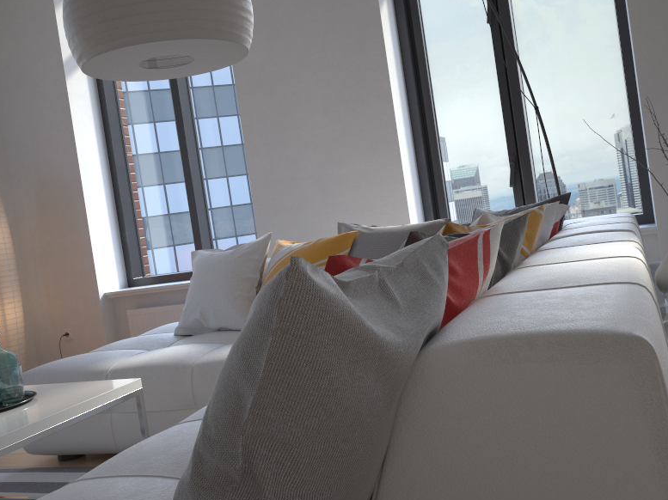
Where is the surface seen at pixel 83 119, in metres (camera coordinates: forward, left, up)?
(5.38, 1.79, 0.93)

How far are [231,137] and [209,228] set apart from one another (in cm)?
68

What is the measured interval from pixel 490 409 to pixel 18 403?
190 cm

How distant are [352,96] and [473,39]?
86cm

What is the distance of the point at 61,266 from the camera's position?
17.8ft

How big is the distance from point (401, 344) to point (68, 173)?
4918 mm

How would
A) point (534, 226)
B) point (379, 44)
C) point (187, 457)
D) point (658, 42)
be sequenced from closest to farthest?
point (187, 457)
point (534, 226)
point (658, 42)
point (379, 44)

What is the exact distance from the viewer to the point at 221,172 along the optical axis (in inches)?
213

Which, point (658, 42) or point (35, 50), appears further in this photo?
point (35, 50)

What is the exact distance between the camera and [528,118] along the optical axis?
463cm

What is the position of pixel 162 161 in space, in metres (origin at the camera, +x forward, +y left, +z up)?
(5.57, 1.26, 0.65)

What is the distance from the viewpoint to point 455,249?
137 cm

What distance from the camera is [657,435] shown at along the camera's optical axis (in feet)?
2.67

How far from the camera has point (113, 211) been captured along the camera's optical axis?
5.57 m

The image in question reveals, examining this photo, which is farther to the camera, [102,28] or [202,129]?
[202,129]

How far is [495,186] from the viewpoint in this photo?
15.5 ft

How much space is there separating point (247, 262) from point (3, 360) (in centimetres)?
138

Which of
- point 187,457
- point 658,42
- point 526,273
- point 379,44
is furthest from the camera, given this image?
point 379,44

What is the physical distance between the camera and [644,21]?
3.94 m

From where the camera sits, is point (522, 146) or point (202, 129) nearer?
point (522, 146)

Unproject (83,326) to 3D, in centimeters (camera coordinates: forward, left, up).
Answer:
(539, 178, -55)

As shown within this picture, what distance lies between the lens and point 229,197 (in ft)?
17.7

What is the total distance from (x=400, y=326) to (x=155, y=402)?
2.31m
